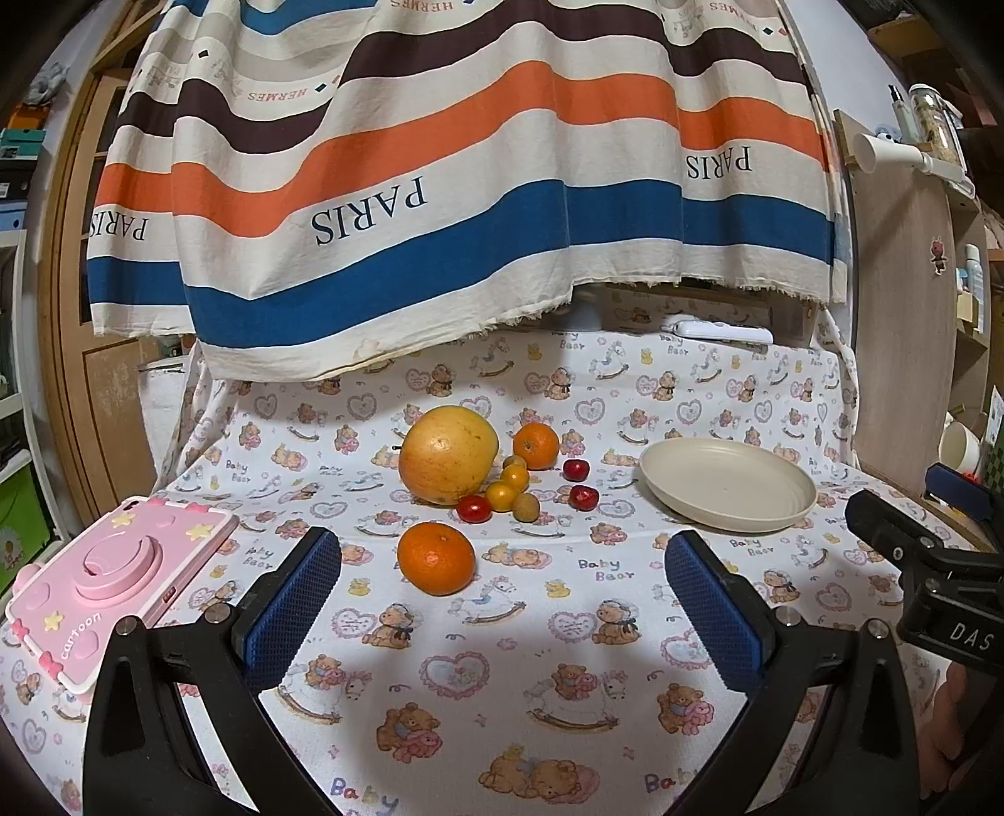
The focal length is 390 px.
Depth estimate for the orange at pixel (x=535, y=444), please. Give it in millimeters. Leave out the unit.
400
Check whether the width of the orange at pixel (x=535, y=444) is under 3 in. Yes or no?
yes
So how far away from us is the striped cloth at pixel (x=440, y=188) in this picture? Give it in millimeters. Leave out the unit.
323
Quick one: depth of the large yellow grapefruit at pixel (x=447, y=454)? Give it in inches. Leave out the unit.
11.9
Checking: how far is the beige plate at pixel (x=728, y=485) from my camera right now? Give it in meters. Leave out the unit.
0.349
